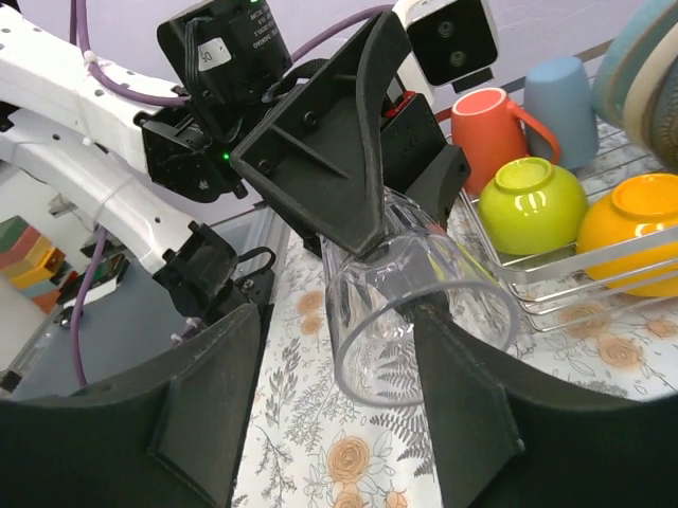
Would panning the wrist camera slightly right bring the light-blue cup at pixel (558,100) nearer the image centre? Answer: yes
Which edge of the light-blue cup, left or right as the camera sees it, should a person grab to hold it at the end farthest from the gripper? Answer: right
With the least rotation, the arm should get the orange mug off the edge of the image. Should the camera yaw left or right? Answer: left
